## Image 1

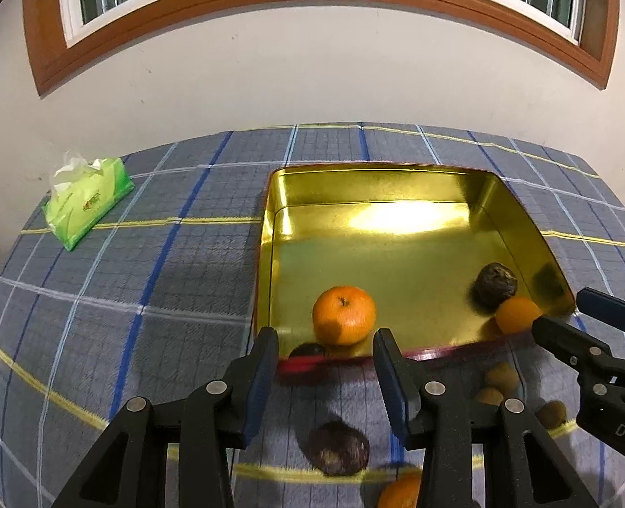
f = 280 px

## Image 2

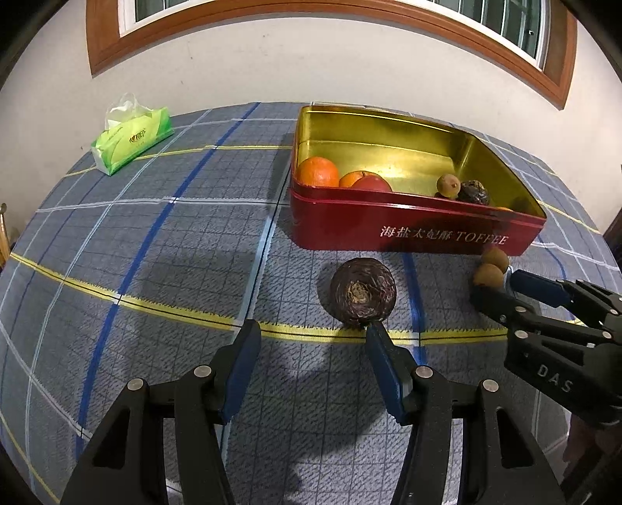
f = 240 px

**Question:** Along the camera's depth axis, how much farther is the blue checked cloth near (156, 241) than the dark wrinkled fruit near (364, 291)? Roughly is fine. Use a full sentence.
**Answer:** The blue checked cloth near (156, 241) is more remote from the camera than the dark wrinkled fruit near (364, 291) by 2in.

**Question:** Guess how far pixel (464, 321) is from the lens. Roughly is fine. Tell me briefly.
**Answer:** The estimated depth of pixel (464, 321) from the camera is 5in.

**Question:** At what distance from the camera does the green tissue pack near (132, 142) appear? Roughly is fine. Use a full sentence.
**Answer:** The range from the camera to the green tissue pack near (132, 142) is 10in.

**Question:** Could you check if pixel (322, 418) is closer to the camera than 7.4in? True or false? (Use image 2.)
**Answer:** true

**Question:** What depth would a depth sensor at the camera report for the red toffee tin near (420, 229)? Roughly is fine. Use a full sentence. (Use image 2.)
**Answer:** The distance between the lens and the red toffee tin near (420, 229) is 6in.

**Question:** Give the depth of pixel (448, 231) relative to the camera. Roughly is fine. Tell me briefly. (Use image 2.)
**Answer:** The image puts pixel (448, 231) at a depth of 6in.

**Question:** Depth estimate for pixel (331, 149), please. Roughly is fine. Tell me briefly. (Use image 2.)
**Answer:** The image puts pixel (331, 149) at a depth of 10in.

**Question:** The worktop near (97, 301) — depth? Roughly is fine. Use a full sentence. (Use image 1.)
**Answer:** The estimated depth of the worktop near (97, 301) from the camera is 9in.

